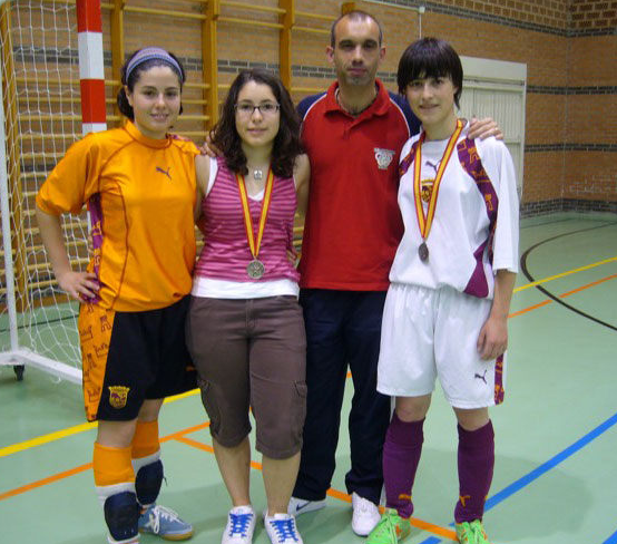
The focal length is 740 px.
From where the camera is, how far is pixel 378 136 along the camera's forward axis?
2.61 metres

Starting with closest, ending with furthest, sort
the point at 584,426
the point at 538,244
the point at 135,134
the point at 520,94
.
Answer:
the point at 135,134 → the point at 584,426 → the point at 538,244 → the point at 520,94

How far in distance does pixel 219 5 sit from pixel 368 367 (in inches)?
221

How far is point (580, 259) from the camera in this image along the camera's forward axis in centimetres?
870

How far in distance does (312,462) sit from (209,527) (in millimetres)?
457

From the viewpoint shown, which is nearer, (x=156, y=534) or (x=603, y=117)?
(x=156, y=534)

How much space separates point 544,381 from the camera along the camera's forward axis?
14.7 feet

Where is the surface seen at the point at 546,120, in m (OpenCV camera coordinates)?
(4.11, -2.61, 12.90)

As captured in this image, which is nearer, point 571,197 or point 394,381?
point 394,381

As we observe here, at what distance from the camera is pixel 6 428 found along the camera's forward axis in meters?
3.81

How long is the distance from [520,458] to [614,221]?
10.2 metres

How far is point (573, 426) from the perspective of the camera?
3.79m

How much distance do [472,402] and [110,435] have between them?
117 cm

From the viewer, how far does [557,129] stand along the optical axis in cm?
1321

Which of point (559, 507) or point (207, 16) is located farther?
point (207, 16)

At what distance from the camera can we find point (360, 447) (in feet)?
9.13

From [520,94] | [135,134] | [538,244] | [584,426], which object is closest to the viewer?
[135,134]

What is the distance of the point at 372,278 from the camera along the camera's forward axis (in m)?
2.61

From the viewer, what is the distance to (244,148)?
2495mm

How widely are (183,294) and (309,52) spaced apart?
21.6 feet

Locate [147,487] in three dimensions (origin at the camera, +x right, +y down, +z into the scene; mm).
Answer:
(-579, 776, 2674)

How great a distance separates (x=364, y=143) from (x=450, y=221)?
0.43 meters

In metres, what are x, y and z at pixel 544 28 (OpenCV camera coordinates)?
(3.93, -4.06, 12.44)
